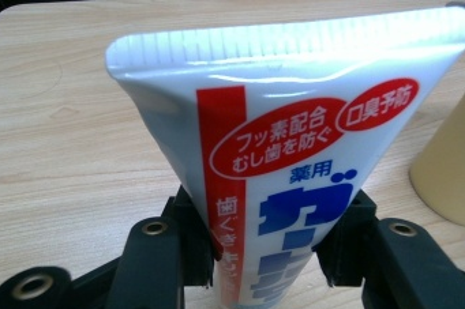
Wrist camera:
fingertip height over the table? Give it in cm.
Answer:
8.6
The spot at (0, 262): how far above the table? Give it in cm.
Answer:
0.0
